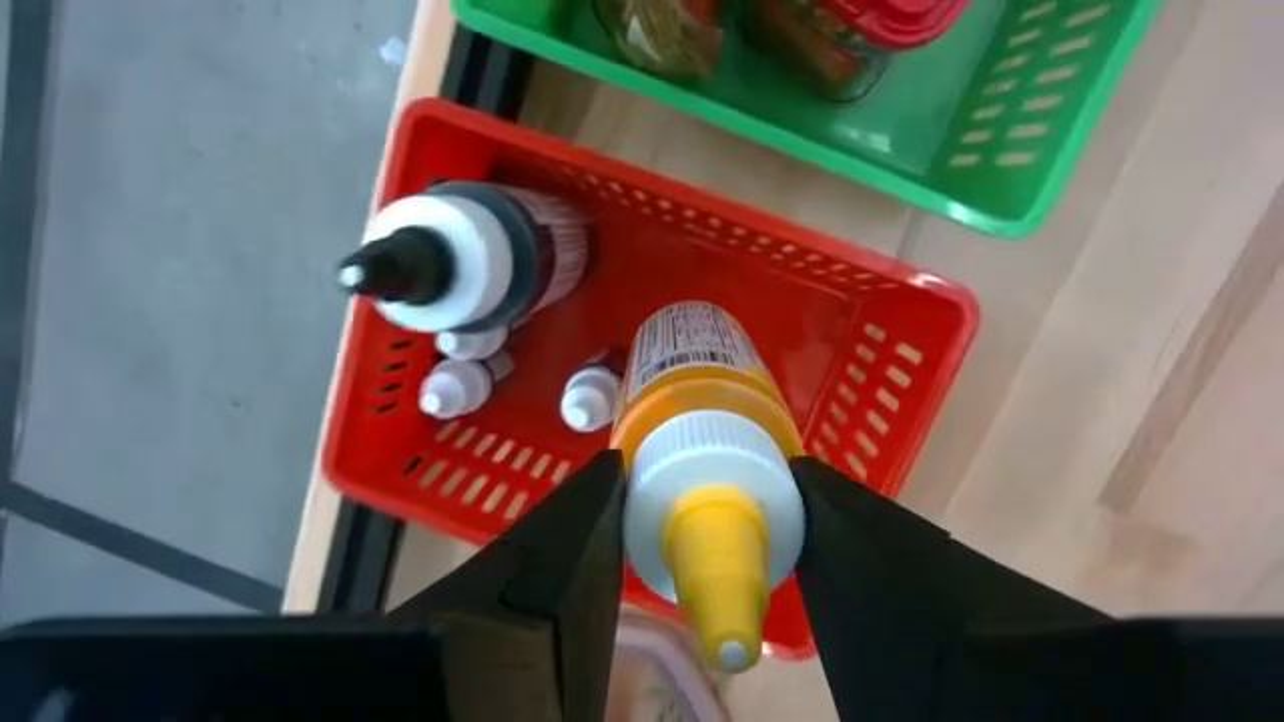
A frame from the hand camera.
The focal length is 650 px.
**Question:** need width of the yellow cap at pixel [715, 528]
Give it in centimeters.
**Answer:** Approx. 1.1 cm

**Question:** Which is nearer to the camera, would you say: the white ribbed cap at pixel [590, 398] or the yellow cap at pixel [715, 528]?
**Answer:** The yellow cap

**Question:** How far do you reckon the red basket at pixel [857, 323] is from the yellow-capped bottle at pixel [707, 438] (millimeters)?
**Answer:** Approx. 137 mm

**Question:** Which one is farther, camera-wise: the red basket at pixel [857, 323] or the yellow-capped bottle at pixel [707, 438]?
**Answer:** The red basket

